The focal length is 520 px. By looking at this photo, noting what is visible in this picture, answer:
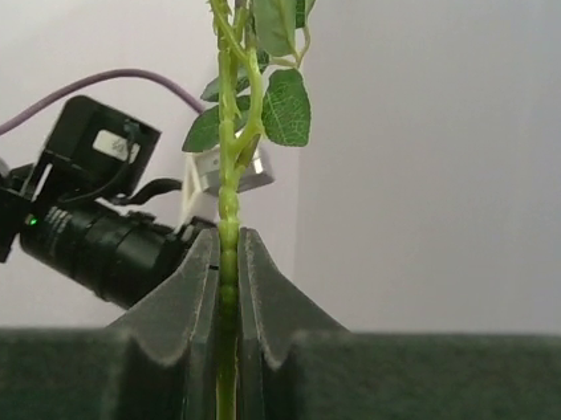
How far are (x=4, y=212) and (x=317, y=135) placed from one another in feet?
1.848

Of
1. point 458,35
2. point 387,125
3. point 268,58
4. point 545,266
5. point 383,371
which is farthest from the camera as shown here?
point 387,125

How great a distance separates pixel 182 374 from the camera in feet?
0.144

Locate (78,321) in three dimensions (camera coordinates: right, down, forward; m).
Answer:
(-0.281, 0.155, 0.714)

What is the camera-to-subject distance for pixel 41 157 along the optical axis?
0.328m

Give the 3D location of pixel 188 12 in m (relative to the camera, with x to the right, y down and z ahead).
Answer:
(-0.133, -0.287, 0.731)

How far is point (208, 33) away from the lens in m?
0.751

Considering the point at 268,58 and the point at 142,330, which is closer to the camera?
the point at 142,330

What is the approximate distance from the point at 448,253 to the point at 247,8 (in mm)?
523

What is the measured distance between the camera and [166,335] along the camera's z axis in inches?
2.97

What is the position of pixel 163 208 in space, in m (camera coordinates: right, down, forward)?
(-0.171, -0.002, 0.752)

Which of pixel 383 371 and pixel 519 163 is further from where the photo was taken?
pixel 519 163

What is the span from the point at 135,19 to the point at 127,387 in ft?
2.425

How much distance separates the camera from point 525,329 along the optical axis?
1.776 feet

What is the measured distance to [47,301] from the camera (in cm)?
68.8

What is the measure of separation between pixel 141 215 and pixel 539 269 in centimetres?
39.0

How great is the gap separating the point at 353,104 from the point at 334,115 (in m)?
0.046

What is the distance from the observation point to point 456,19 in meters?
0.587

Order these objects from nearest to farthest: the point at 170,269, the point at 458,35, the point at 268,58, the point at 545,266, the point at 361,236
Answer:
the point at 268,58, the point at 170,269, the point at 545,266, the point at 458,35, the point at 361,236

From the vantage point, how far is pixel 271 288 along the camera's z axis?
9.9 cm

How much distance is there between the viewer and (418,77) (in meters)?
0.640

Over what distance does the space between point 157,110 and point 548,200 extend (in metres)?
0.498
